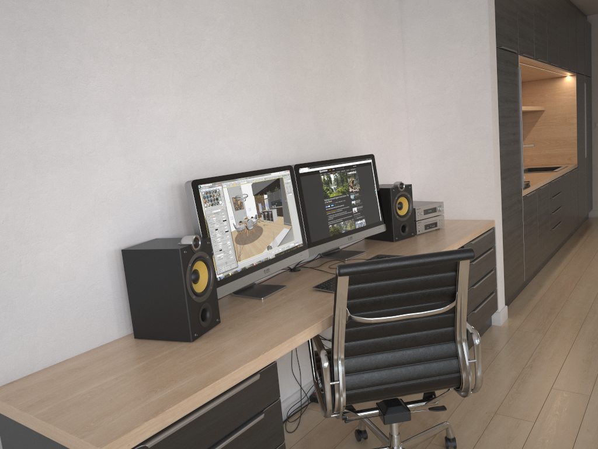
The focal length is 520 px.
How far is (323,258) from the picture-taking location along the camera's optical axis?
2.86 meters

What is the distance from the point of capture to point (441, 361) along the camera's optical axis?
1.87 meters

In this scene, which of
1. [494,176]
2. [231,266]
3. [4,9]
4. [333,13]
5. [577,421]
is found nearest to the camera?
[4,9]

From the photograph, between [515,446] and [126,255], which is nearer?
[126,255]

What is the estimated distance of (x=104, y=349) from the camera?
178cm

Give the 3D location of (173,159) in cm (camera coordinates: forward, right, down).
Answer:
(206, -50, -26)

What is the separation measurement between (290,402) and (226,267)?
101 centimetres

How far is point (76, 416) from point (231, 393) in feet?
1.33

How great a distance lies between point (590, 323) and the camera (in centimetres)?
353

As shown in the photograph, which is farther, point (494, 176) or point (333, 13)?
point (494, 176)

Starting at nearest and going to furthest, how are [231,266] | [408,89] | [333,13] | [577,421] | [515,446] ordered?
[231,266], [515,446], [577,421], [333,13], [408,89]

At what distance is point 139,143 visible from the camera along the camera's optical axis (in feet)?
6.33

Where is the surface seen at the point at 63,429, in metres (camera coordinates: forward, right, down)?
(1.26, -0.57, 0.50)

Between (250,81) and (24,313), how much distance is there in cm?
139

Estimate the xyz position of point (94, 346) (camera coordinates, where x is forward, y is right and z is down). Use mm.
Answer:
(1796, -708, 424)

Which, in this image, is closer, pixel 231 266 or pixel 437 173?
pixel 231 266

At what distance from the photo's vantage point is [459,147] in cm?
358

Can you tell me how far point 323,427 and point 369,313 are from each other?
1.05m

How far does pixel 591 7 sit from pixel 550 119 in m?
1.50

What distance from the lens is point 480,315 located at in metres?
3.32

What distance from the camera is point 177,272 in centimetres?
173

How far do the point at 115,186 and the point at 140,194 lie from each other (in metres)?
0.11

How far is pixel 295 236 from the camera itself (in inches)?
97.7
